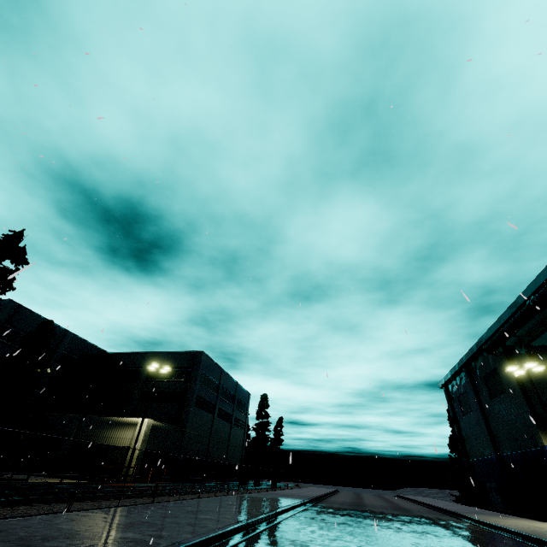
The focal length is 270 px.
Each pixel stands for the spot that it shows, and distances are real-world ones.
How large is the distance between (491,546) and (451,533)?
9.75 feet

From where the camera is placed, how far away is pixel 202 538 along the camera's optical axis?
276 inches

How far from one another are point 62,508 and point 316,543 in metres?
9.03

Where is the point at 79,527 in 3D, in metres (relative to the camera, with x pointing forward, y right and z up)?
(7.12, -5.07, -6.62)

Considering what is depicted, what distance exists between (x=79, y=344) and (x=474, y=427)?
181 feet

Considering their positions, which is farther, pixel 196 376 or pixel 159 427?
pixel 196 376

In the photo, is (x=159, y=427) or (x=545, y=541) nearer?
(x=545, y=541)

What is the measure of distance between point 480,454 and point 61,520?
46.0 metres

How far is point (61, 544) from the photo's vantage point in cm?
566

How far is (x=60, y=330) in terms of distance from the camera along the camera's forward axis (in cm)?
3572

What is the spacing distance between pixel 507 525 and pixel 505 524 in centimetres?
55

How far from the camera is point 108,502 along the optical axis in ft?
39.0

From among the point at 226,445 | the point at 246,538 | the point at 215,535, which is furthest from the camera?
the point at 226,445

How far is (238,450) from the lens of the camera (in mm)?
50125

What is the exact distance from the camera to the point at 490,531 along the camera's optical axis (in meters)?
15.3

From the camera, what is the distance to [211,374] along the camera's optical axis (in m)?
42.0

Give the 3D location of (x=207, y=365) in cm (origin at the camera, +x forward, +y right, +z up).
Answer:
(4081, -988, -1371)

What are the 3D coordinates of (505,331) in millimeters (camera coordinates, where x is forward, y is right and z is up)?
(25641, 21754, -5409)

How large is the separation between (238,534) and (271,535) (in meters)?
1.45

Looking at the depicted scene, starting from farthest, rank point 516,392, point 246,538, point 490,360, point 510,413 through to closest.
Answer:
1. point 490,360
2. point 510,413
3. point 516,392
4. point 246,538

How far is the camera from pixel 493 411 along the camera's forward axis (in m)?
31.7

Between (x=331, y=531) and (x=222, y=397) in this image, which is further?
(x=222, y=397)

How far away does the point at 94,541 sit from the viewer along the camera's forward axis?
237 inches
